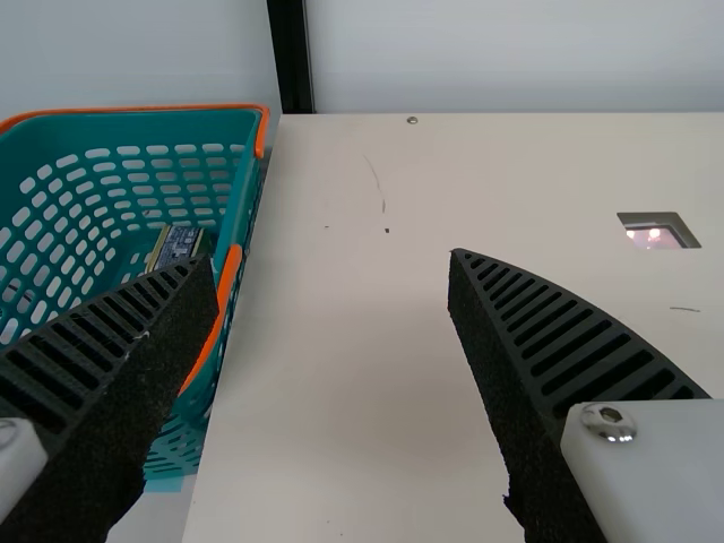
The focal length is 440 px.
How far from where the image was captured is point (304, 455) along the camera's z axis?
0.943 feet

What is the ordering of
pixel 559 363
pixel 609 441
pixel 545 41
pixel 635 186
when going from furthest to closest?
pixel 545 41 → pixel 635 186 → pixel 559 363 → pixel 609 441

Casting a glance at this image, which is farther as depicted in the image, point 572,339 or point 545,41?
point 545,41

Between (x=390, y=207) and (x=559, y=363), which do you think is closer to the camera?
(x=559, y=363)

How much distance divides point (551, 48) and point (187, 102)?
0.491 m

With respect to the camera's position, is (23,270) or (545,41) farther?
(545,41)

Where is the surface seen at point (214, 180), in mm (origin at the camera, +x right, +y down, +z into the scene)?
(-188, -106, 558)

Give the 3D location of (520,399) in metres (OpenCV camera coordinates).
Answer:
(0.030, 0.026, 0.084)

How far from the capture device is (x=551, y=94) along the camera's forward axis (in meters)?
0.601

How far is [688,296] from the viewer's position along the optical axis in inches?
14.67

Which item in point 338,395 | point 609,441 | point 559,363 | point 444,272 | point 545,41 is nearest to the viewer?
point 609,441

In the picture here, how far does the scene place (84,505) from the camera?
75mm

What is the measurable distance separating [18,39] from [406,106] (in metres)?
0.501

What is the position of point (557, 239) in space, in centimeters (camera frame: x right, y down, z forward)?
(18.5, -2.4, 41.8)

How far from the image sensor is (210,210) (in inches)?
23.24

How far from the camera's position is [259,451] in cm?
28.9

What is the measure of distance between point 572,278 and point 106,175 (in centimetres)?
53.9

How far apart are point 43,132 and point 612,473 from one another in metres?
0.587

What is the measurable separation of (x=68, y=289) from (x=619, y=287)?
1.849 feet

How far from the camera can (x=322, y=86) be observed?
1.940 feet

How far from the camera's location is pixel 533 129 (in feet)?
1.780

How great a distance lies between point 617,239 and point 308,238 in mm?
295

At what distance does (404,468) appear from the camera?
282 mm
